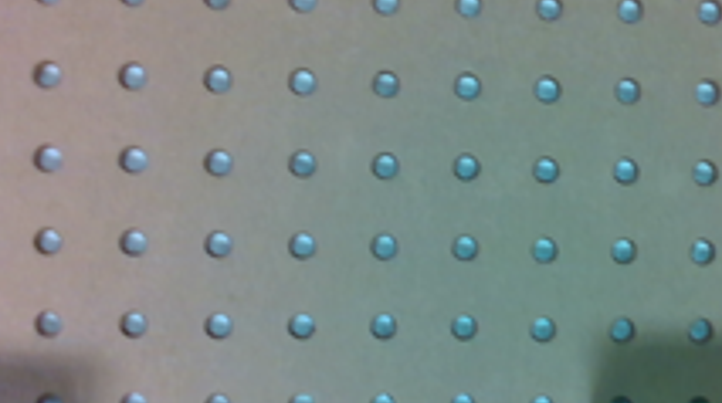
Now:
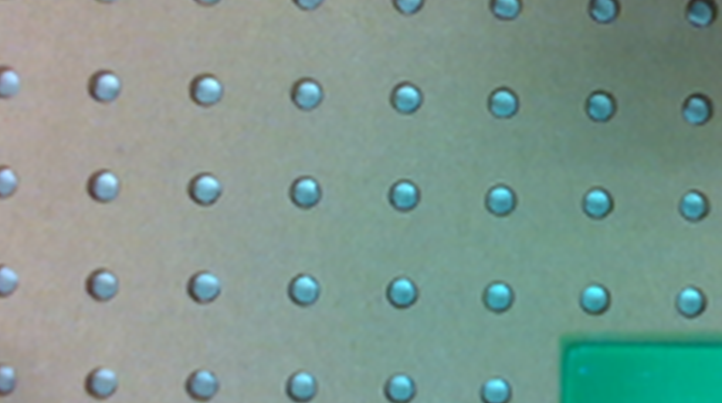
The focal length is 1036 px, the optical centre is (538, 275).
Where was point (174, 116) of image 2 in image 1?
[278, 266]
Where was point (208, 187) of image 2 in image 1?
[304, 324]
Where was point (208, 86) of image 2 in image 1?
[304, 241]
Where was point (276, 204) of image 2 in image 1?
[360, 337]
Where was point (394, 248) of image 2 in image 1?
[457, 371]
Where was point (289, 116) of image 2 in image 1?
[371, 265]
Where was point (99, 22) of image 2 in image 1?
[213, 191]
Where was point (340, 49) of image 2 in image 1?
[411, 210]
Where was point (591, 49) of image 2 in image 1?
[615, 205]
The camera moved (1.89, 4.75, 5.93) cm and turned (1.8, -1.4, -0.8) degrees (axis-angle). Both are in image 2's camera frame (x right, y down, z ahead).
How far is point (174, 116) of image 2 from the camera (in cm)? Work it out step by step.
Same point in image 1: (278, 266)
Lens distortion: small
Without the rotation = (278, 266) rotated by (-1.8, 1.4, 0.8) degrees = (305, 295)
Disparity in y = 295 - 116 = 179 px
Pixels from centre = 295 - 275 = 20 px
Depth = (focal length × move down - pixels from centre × move ahead) / disparity = (1036 × 4.75 - 20 × 5.93) / 179 = (4921 - 118.6) / 179 = 4802.4 / 179 = 26.8 cm
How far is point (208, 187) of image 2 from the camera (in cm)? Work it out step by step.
Same point in image 1: (304, 324)
Lens distortion: small
Without the rotation = (304, 324) rotated by (-1.8, 1.4, 0.8) degrees = (329, 353)
Disparity in y = 353 - 187 = 166 px
Pixels from centre = 353 - 275 = 78 px
Depth = (focal length × move down - pixels from centre × move ahead) / disparity = (1036 × 4.75 - 78 × 5.93) / 166 = (4921 - 462.54) / 166 = 4458.46 / 166 = 26.9 cm
